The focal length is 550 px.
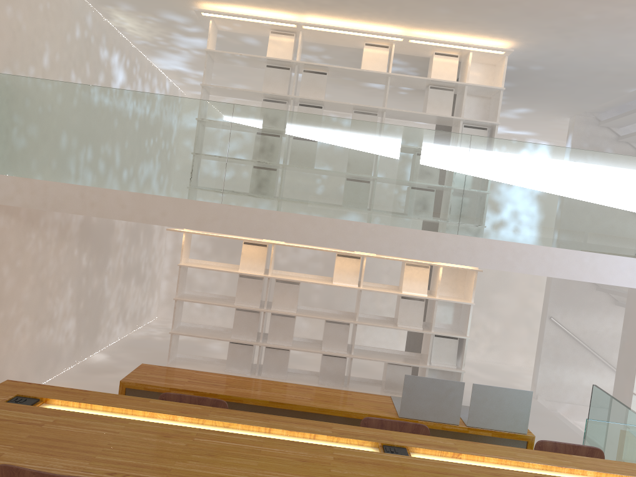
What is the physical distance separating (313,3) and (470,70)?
70.2 inches

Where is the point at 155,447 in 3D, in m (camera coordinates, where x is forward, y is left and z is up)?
(1.84, 0.54, -0.69)

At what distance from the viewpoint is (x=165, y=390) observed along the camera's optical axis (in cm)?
422

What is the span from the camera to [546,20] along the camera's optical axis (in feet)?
14.9

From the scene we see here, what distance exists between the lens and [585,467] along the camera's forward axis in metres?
2.16

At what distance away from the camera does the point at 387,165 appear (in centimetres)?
421

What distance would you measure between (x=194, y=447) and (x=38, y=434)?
1.67 ft

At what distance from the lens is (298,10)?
504cm

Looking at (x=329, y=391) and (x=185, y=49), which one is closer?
(x=329, y=391)

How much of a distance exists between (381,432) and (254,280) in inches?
131

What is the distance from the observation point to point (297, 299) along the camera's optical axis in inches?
213

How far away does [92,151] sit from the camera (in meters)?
4.22

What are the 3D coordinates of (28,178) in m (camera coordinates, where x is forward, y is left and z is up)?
(4.13, 2.16, 0.44)

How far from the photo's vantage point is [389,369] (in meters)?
5.44

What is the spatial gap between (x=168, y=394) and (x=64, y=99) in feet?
8.24

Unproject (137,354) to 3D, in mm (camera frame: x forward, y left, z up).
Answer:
(7155, 2336, -1505)

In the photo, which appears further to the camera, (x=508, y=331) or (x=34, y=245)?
(x=508, y=331)

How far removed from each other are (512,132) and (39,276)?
728cm

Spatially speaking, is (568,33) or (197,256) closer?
(568,33)

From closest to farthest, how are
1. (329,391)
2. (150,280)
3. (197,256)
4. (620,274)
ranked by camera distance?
(620,274) < (329,391) < (150,280) < (197,256)

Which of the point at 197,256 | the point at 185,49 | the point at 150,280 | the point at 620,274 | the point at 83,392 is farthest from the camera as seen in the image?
the point at 197,256

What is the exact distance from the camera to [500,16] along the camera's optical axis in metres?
4.58

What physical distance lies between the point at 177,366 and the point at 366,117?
3023 millimetres
